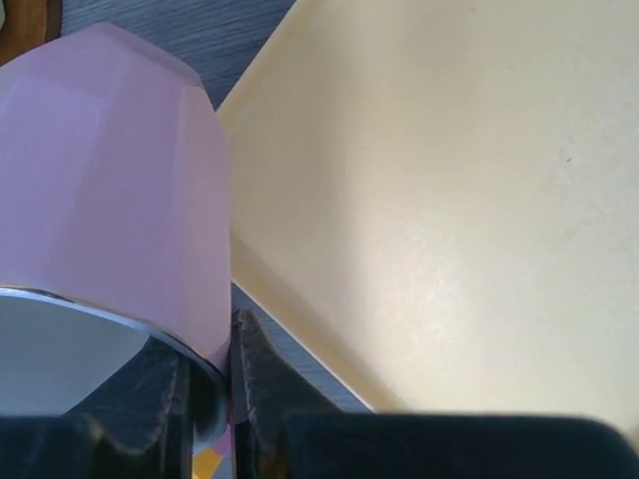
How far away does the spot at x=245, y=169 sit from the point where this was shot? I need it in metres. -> 0.253 metres
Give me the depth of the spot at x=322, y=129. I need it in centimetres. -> 24.0 centimetres
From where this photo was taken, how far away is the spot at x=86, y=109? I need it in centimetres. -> 12.1 centimetres
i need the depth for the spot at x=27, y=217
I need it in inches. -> 3.8 inches
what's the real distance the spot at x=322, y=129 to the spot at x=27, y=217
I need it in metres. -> 0.159 metres
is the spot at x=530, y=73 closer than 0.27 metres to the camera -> Yes
